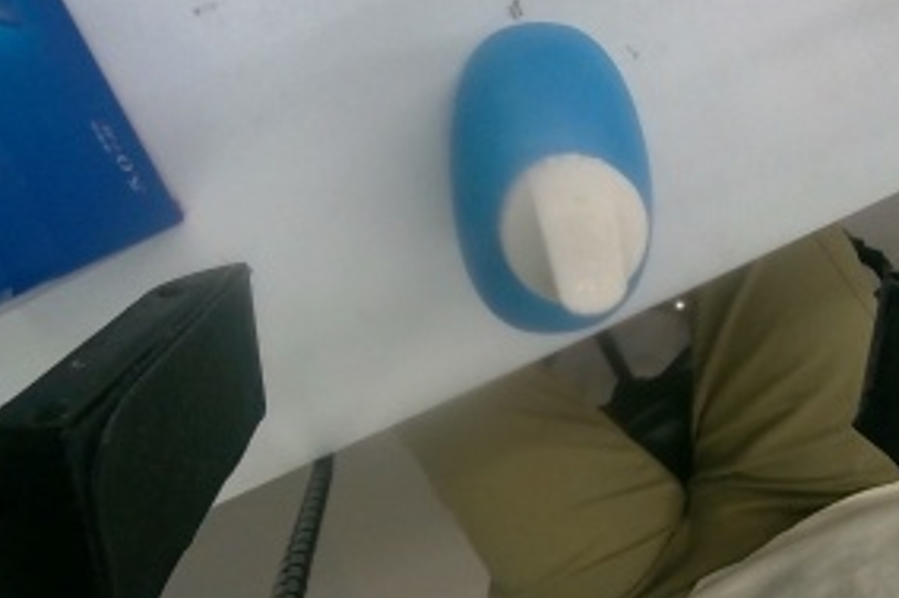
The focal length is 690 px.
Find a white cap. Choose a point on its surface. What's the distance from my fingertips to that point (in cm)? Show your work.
Where the fingertips would meet: pixel (550, 293), depth ≈ 11.4 cm
White cap: pixel (577, 216), depth ≈ 14.5 cm
Forward = object depth - fingertip depth = 14.5 - 11.4 = 3.1 cm
Right of the fingertips ≈ 0.9 cm
Down from the fingertips ≈ -1.4 cm
Straight-line distance = sqrt(forward^2 + right^2 + down^2) = sqrt(3.1^2 + 0.9^2 + (-1.4)^2) = 3.5 cm
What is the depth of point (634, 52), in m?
0.33
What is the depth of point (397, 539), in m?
1.08
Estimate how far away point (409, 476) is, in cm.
105.2
